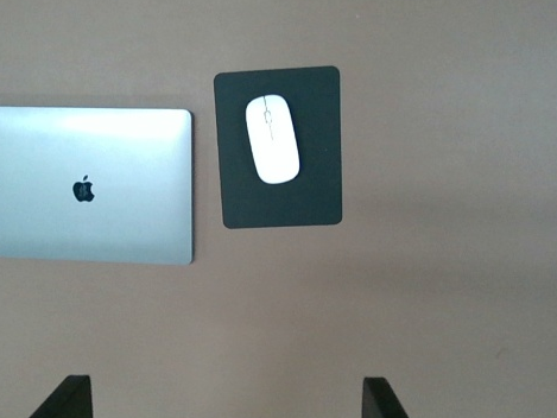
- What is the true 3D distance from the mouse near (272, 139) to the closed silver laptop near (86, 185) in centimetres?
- As the crow flies, the mouse near (272, 139) to the closed silver laptop near (86, 185) is 26.5cm.
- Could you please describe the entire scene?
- A closed silver laptop bearing a dark Apple logo lies at the left, partly outside the frame. To its right, a white mouse rests on a dark rectangular pad with rounded corners. The surrounding surface is otherwise bare, and two dark gripper fingers are visible at the bottom edge.
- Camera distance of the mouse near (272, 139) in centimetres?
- In camera coordinates, the mouse near (272, 139) has a depth of 59.5cm.
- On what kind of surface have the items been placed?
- A plain, brownish-beige flat surface
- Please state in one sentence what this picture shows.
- The picture shows a closed silver Apple laptop and a white computer mouse on a dark mouse pad, viewed from above.
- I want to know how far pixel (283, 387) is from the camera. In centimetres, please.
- Measured from the camera, pixel (283, 387) is 67.8cm away.
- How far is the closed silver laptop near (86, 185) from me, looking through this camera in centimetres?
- The distance from the camera to the closed silver laptop near (86, 185) is 62.3cm.
